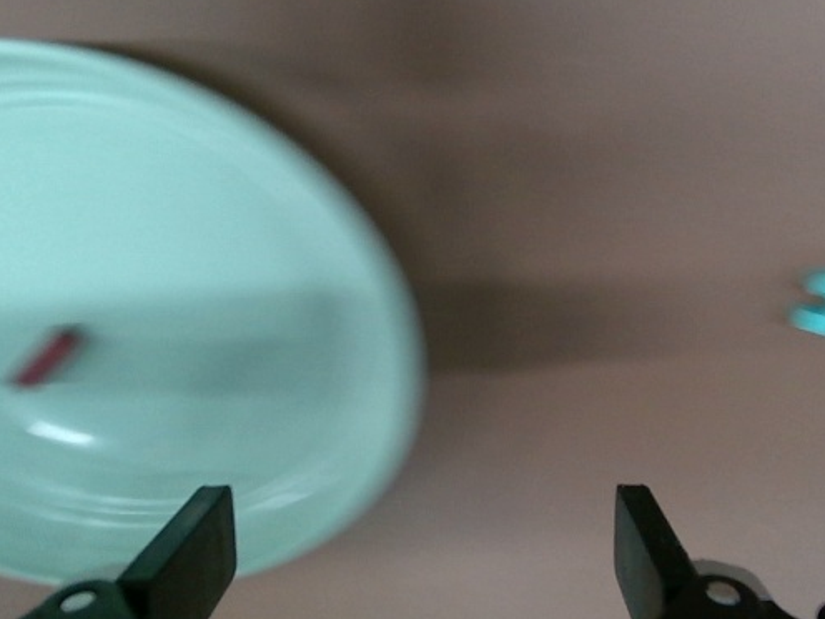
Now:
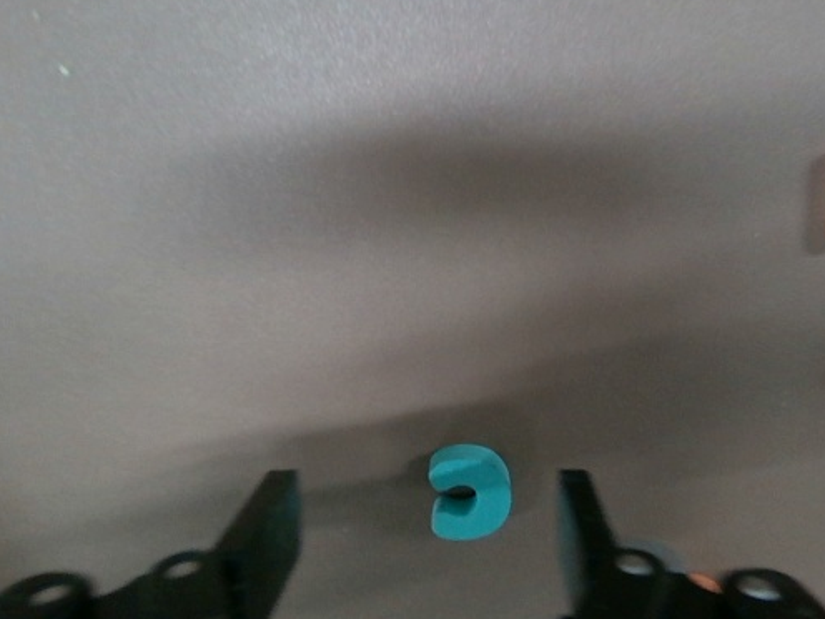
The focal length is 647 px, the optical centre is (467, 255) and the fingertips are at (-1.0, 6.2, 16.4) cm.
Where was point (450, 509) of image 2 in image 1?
[819, 310]
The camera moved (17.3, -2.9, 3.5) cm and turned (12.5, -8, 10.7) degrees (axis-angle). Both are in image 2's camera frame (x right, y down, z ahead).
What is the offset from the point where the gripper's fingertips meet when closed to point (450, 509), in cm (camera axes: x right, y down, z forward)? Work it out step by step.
Same point in image 1: (819, 310)
Lens distortion: small
Without the rotation = (819, 310) rotated by (-12.5, 8, -10.7) degrees = (980, 383)
Parallax in x = 980 - 450 = 530 px
Pixels from centre = 980 - 467 = 513 px
Depth = (focal length × move right - pixels from centre × move ahead) / parallax = (647 × 17.3 - 513 × 3.5) / 530 = (11193.1 - 1795.5) / 530 = 9397.6 / 530 = 17.7 cm
Right of the camera = (x - centre x) × depth / focal length = (450 - 467) × 17.7 / 647 = -0.5 cm
Down from the camera = (y - centre y) × depth / focal length = (509 - 255) × 17.7 / 647 = 6.9 cm
From the fingertips = (right, down, depth) - fingertips = (-0.5, 6.9, 17.7) - (-1.0, 6.2, 16.4) = (0.5, 0.7, 1.3) cm
Between the fingers? maybe
